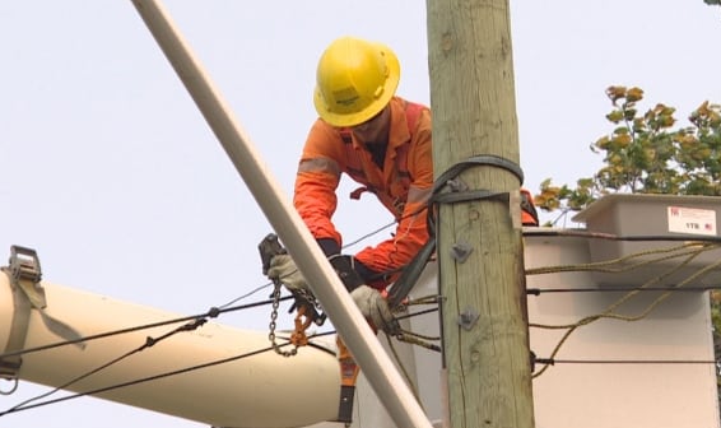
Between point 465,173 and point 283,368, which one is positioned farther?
point 283,368

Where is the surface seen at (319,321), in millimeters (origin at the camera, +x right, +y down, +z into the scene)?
(-180, 468, 13275)

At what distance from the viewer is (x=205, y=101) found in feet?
29.4

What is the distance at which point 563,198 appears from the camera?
82.4ft

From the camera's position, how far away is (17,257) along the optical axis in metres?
12.9

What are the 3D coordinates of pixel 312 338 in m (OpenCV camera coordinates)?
(-0.22, 0.58, 14.24)

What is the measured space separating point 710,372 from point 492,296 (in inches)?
117

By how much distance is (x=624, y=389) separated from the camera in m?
13.7

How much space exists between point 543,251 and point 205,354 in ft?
5.21

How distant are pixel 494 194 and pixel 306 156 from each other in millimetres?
3484

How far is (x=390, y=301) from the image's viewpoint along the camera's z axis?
13.2m

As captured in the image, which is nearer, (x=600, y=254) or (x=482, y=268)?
(x=482, y=268)

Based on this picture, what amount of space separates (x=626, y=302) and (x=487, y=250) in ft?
8.52

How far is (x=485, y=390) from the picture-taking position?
11.1m

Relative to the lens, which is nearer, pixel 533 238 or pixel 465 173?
pixel 465 173

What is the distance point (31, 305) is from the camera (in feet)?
42.5

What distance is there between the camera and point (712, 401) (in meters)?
14.0

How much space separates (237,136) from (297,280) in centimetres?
393

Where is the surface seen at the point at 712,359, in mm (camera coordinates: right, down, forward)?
(1622, 672, 14024)

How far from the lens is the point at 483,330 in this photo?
36.8 feet

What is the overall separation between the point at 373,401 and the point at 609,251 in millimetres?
1659
